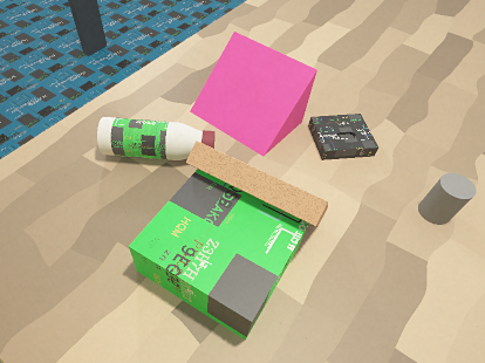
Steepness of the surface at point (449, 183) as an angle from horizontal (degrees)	1
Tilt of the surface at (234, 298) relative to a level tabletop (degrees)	0
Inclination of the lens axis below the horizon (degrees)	49
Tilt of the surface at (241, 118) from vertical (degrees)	48
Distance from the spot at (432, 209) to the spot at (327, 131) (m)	0.143
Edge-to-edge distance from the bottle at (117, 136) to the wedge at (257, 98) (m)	0.034
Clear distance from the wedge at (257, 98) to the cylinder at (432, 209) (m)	0.167
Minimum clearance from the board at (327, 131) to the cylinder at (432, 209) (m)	0.075
